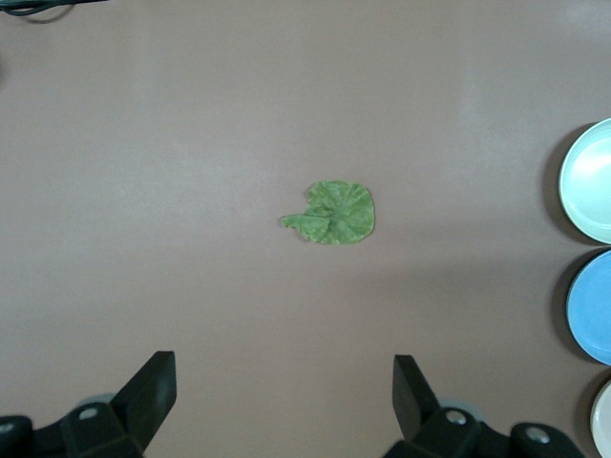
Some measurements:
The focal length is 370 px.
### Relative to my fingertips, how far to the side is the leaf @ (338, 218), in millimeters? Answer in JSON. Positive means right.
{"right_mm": 58}

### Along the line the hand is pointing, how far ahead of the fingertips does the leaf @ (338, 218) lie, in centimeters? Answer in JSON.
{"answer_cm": 43.7}

